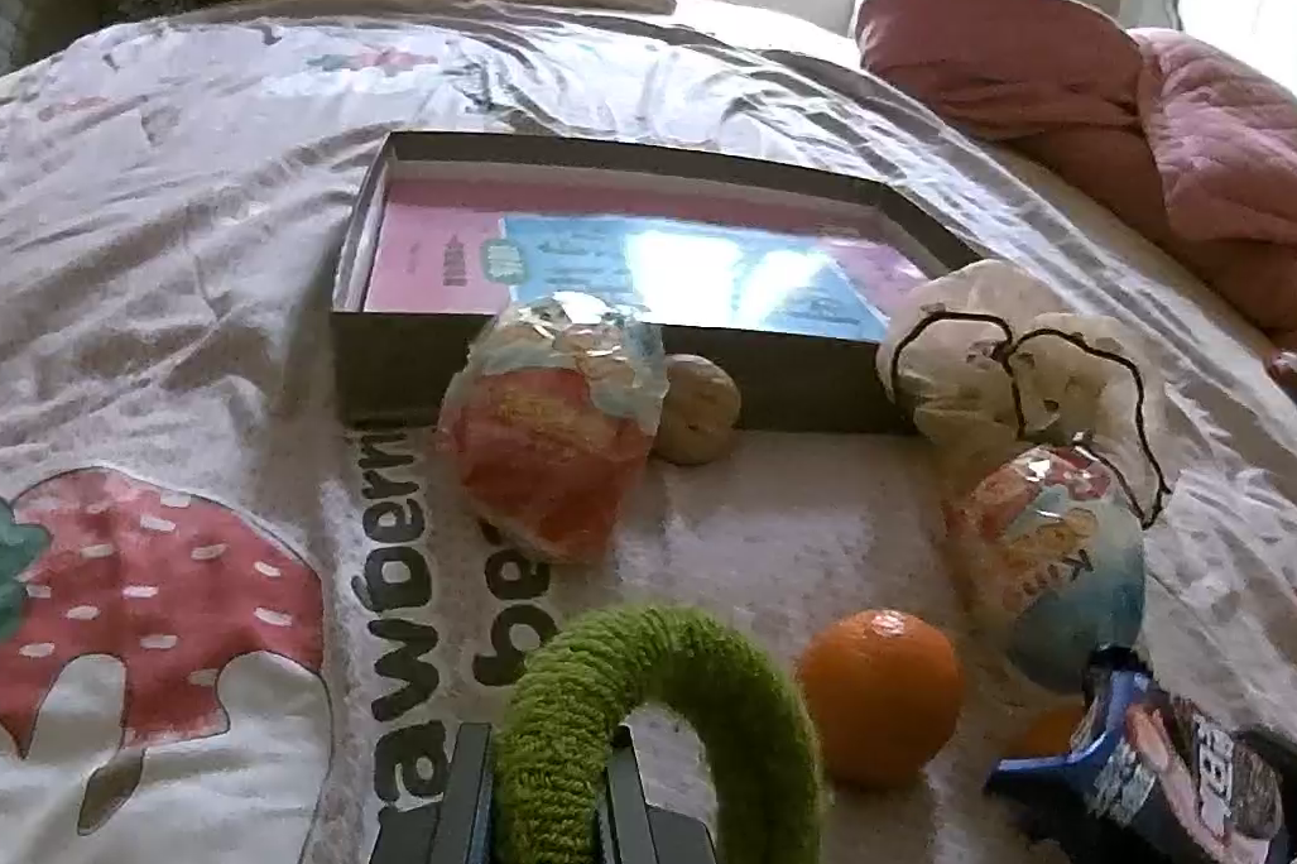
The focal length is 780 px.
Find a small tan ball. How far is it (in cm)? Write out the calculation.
Pixel: (699, 427)
Opposite edges: (692, 467), (706, 359)
Size in the image = sqrt((706 - 692)^2 + (467 - 359)^2) = 109 px
True size: about 3.2 cm
Distance = focal length * true size / size in the image = 780 * 3.2 / 109 = 22.9 cm
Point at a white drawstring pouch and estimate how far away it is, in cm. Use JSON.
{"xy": [1008, 370], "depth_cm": 22.2}
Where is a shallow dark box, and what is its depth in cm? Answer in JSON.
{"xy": [810, 380], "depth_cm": 24.1}
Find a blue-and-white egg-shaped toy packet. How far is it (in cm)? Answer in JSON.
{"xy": [1052, 560], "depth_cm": 16.2}
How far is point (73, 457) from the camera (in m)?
0.20
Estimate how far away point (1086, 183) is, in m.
0.69
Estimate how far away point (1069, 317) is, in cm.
20.6
